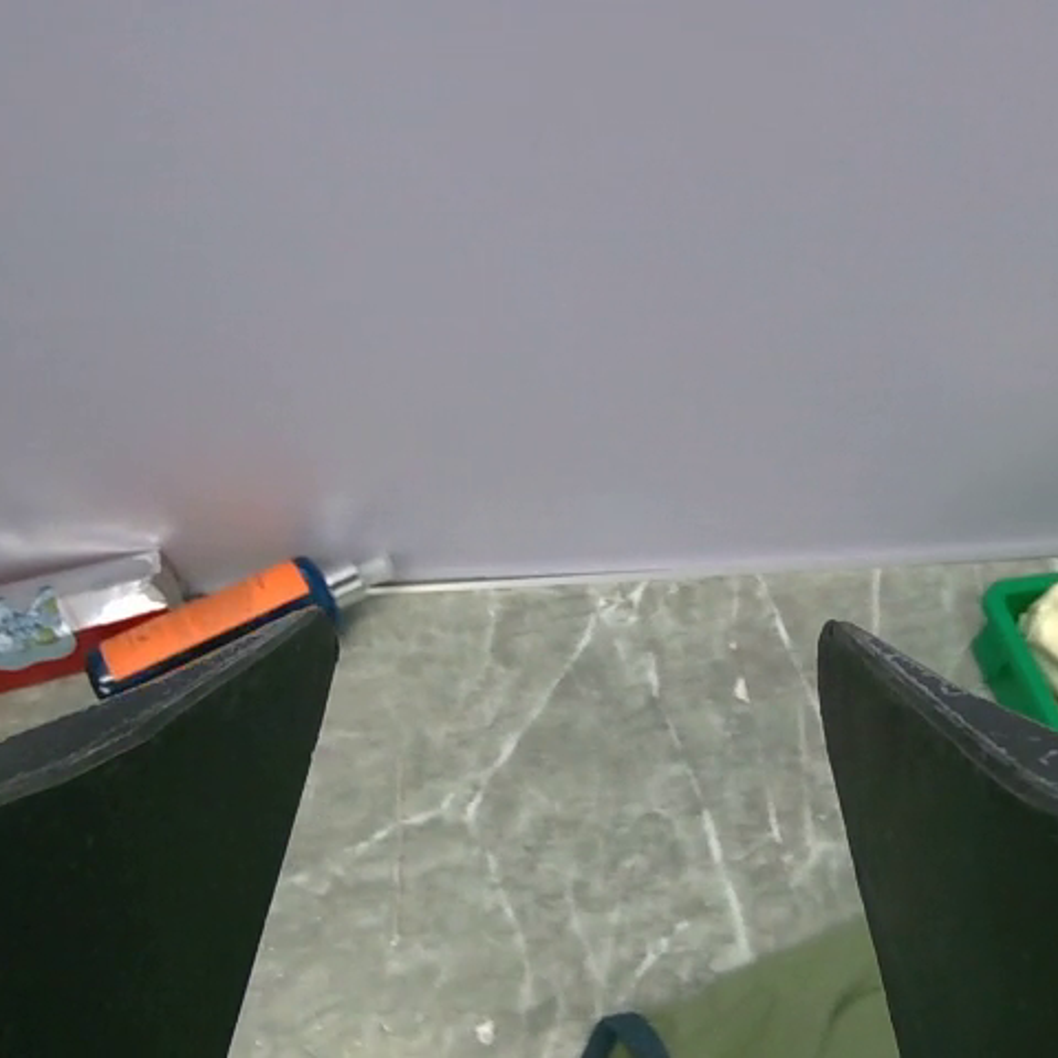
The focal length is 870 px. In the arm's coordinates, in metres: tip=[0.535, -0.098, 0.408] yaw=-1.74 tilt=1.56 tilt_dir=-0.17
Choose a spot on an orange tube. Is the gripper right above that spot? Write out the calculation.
Orange tube: pixel (201, 627)
Where the gripper would land: (512, 1023)
Error right in the picture ≈ -0.198 m
Error up in the picture ≈ 0.189 m
Picture right, in the arm's axes = (cos(yaw), sin(yaw)) = (cos(-1.74), sin(-1.74)) = (-0.168, -0.986)
Picture up, in the arm's axes = (-sin(yaw), cos(yaw)) = (0.986, -0.168)
Move = error right × picture right + error up × picture up = -0.198 × (-0.168, -0.986) + 0.189 × (0.986, -0.168) = (0.220, 0.163) m
Goal = tip + move = (0.535, -0.098) + (0.220, 0.163) = (0.755, 0.065) m
Distance to move = √(0.220² + 0.163²) = 0.274 m
Lined up (within 0.02 m)? 0.274 ≥ 0.02, so no
